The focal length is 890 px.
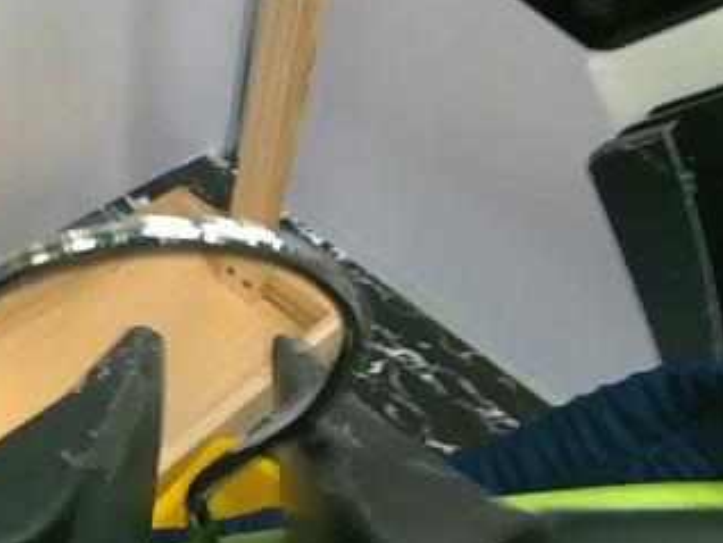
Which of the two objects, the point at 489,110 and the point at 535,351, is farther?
the point at 535,351

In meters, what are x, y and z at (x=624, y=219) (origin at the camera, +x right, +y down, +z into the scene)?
(0.059, -0.012, 0.213)

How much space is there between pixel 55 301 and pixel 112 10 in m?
0.283

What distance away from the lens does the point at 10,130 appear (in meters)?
0.765

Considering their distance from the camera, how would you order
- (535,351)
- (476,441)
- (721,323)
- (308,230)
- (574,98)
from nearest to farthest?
(721,323)
(574,98)
(476,441)
(535,351)
(308,230)

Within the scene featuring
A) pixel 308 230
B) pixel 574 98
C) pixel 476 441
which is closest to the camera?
pixel 574 98

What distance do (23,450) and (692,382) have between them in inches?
4.96

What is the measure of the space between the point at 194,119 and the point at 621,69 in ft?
2.689

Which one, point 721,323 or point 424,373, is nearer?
point 721,323

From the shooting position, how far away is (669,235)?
20.8 cm

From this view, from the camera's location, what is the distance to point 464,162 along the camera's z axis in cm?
86.4

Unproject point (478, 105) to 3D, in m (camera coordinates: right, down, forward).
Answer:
(0.104, -0.151, 0.824)

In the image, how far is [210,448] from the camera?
27.58 inches

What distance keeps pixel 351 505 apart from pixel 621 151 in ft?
0.496

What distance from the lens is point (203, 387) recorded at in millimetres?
803

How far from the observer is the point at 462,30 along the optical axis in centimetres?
79.8

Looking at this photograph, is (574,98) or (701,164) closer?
(701,164)

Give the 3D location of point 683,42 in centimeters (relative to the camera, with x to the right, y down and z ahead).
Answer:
(7.2, -5.2, 21.0)

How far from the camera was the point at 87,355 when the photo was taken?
0.797 meters

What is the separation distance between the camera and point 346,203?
3.209 ft

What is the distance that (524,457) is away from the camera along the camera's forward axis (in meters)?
0.181

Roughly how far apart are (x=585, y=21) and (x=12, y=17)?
1.983 ft

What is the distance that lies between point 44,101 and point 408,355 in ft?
1.398
